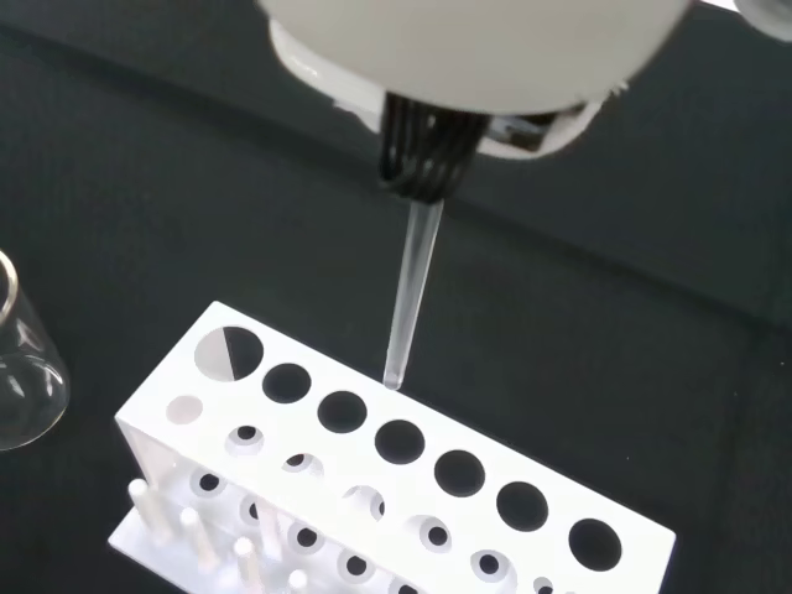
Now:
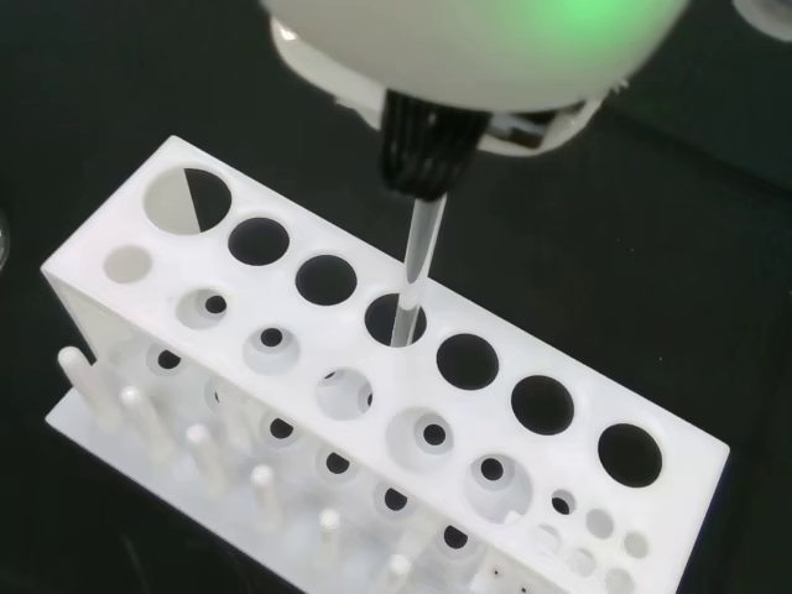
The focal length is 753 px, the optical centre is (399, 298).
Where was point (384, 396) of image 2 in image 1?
[393, 505]
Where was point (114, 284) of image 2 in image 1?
[173, 424]
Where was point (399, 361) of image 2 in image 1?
[404, 475]
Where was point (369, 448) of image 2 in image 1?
[384, 550]
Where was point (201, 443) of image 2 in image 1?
[247, 554]
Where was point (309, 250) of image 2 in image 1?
[328, 388]
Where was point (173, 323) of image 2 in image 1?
[219, 453]
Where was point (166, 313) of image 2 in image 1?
[216, 447]
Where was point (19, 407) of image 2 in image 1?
[85, 531]
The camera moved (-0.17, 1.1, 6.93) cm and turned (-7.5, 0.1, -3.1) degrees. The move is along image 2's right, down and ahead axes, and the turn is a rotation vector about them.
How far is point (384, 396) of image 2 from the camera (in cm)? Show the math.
Match in image 1: (393, 505)
Lens distortion: small
Without the rotation = (393, 505) rotated by (7.5, -0.1, 3.1) degrees = (384, 402)
Shift in y = 402 - 396 = 6 px, too small to triangulate
Depth by eye: about 25.0 cm
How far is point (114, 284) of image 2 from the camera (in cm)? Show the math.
Match in image 1: (173, 424)
Lens distortion: small
Without the rotation = (173, 424) rotated by (7.5, -0.1, 3.1) degrees = (171, 312)
Shift in x = 171 - 114 = 57 px
Pixels from centre = 171 - 399 = -228 px
Depth = (focal length * move right - pixels from centre * move ahead) / shift = (753 * (-0.17) - (-228) * 6.93) / 57 = (-128.01 - (-1580.04)) / 57 = 1452.03 / 57 = 25.5 cm
